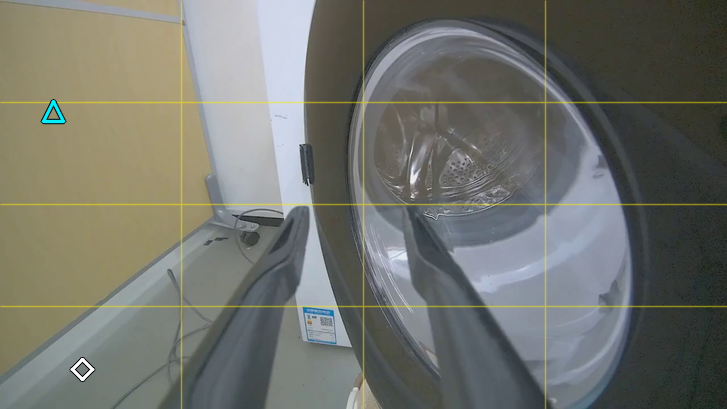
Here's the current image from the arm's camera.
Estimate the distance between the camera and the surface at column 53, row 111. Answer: About 57.4 centimeters.
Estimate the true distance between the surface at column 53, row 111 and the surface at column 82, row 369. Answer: I'd say 60.5 centimeters.
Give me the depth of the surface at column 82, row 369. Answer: I'd say 62.2 centimeters.
